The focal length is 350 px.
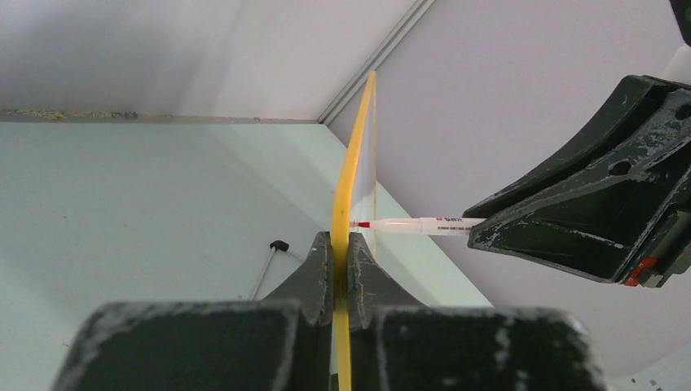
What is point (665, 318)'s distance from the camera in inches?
29.80

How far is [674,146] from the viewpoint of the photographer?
6.31 inches

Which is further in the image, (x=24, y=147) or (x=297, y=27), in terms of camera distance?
(x=297, y=27)

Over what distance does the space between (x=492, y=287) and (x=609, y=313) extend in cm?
25.2

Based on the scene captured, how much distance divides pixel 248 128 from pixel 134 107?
197 millimetres

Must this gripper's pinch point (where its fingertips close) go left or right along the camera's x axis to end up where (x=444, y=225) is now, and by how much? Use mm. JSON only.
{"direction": "right", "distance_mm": 58}

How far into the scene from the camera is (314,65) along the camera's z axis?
684 millimetres

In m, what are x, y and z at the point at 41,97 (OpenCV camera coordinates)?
(-0.314, -0.101, 0.356)

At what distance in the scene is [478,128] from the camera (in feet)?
2.649

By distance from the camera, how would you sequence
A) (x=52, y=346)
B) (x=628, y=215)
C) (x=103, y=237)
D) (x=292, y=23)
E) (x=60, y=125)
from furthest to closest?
(x=292, y=23) > (x=60, y=125) > (x=103, y=237) > (x=52, y=346) > (x=628, y=215)

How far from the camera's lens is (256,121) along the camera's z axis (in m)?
0.680

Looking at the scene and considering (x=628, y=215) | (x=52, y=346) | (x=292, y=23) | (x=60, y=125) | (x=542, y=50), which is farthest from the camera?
(x=542, y=50)

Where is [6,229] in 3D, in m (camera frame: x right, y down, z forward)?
(-0.253, 0.025, 0.257)

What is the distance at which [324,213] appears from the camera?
58.6cm

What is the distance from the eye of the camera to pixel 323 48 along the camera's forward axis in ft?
2.163

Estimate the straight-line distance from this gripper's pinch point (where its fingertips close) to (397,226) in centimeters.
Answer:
6.4

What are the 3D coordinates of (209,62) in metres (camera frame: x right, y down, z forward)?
(-0.191, -0.184, 0.479)

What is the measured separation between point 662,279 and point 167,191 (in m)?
0.426

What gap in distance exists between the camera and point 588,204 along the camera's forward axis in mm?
190

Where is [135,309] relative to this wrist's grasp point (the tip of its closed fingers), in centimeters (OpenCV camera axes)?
(-1.9, -0.8, -11.5)

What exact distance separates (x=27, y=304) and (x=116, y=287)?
0.175 feet

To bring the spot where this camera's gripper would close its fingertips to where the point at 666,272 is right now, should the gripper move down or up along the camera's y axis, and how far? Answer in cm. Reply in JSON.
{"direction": "down", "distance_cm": 2.2}

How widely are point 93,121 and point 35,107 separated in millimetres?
52

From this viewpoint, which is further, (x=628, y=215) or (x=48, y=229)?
(x=48, y=229)

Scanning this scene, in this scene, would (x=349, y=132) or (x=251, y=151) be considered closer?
(x=251, y=151)

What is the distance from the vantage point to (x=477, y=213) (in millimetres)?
207

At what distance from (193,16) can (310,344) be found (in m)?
0.458
